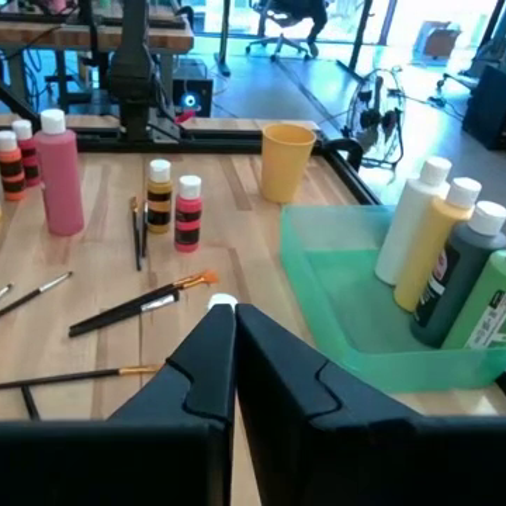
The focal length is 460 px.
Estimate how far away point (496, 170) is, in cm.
288.2
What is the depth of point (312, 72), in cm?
431.5
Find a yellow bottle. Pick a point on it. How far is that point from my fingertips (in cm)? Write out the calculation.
Where the fingertips would meet: at (240, 326), depth ≈ 10.9 cm
Yellow bottle: at (449, 211), depth ≈ 46.1 cm
Ahead = object depth − fingertip depth = 46.1 − 10.9 = 35.2 cm
Right of the fingertips ≈ 24.8 cm
Down from the fingertips ≈ -5.6 cm
Straight-line distance = √(ahead² + right² + down²) = √(35.2² + 24.8² + (-5.6)²) = 43.4 cm
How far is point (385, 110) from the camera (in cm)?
257.5
